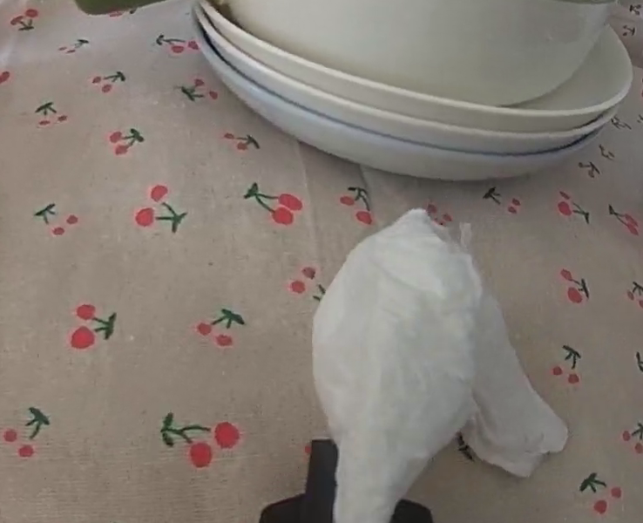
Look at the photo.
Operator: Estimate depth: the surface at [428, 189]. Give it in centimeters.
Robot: 18.3 centimeters.
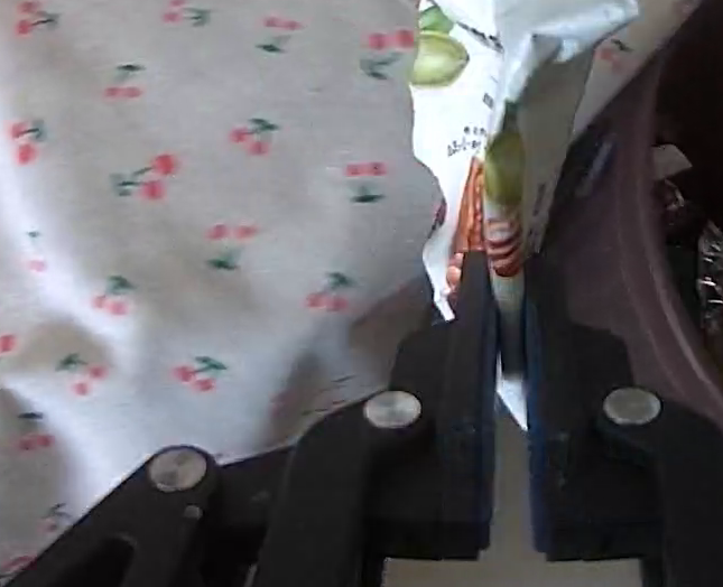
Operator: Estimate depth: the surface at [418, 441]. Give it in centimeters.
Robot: 8.0 centimeters.
